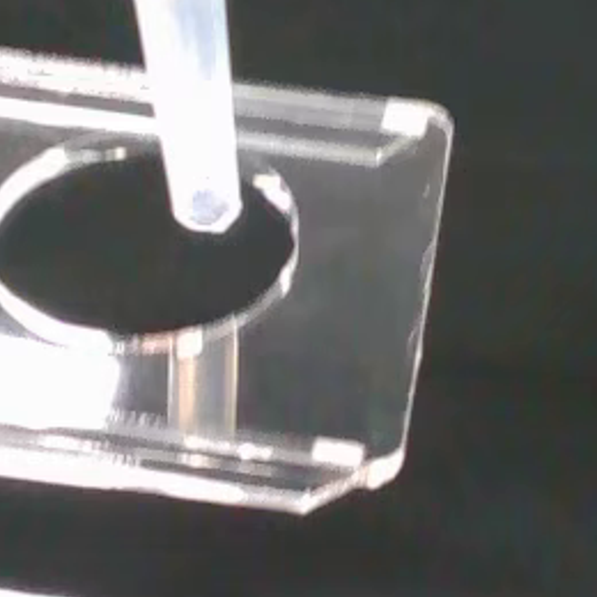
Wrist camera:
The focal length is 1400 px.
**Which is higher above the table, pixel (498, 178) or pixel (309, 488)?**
It's pixel (309, 488).

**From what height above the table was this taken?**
It's 32.6 centimetres up.

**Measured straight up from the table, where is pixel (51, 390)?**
Its height is 18.3 centimetres.

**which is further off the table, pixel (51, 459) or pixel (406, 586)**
Pixel (51, 459) is higher.

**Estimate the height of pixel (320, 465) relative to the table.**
Its height is 18.4 centimetres.

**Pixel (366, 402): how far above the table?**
Its height is 18.6 centimetres.

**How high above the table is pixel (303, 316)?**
Its height is 18.6 centimetres.

